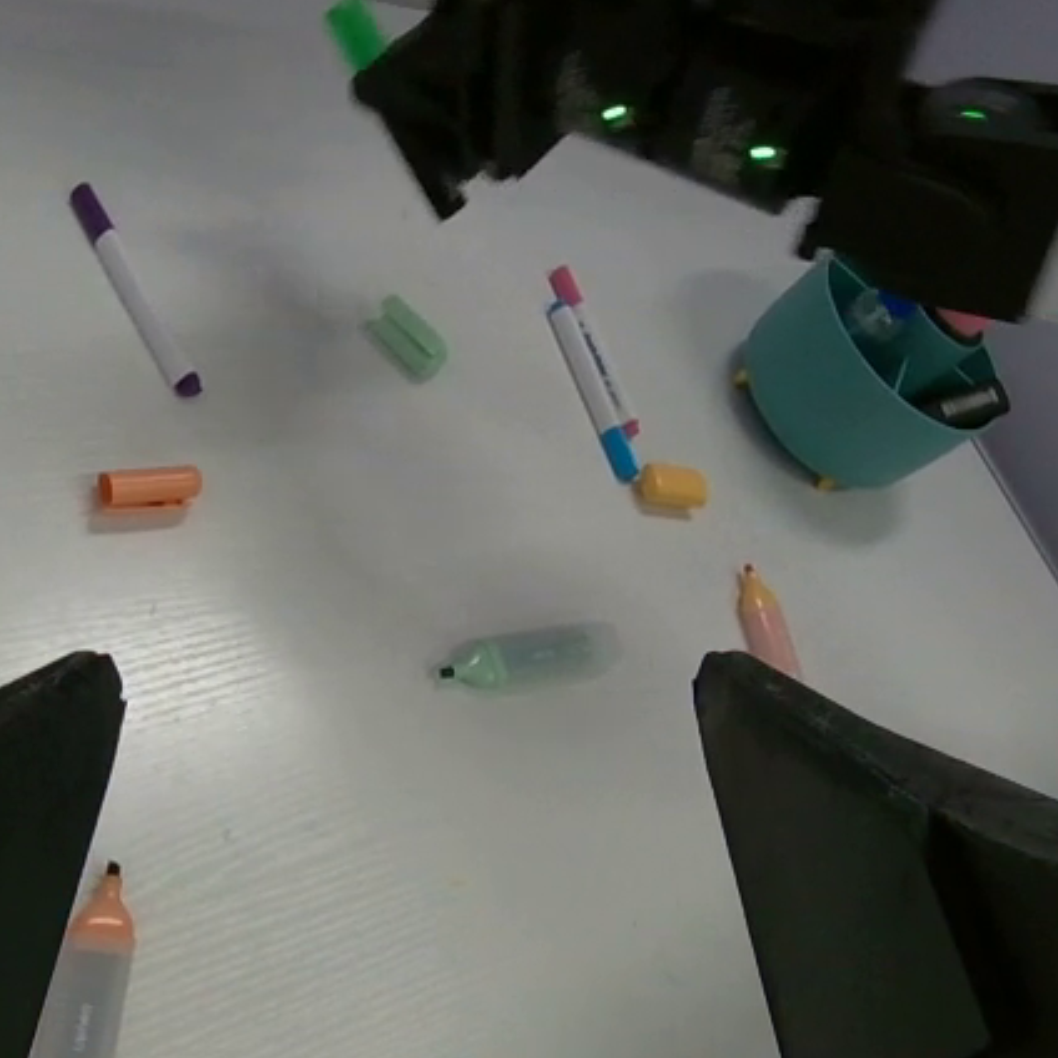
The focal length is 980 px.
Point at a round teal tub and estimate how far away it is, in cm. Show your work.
Location: (862, 400)
Endpoints: (782, 295), (943, 455)
Apparent span = sqrt((943 - 782)^2 + (455 - 295)^2) = 227 px
Real span ≈ 13.9 cm
Distance from the camera = focal length * real span / apparent span = 980 * 13.9 / 227 = 60.0 cm
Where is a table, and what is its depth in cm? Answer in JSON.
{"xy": [412, 899], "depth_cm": 39.4}
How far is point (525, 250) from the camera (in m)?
0.614
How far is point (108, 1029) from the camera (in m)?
0.319
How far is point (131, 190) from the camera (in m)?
0.489
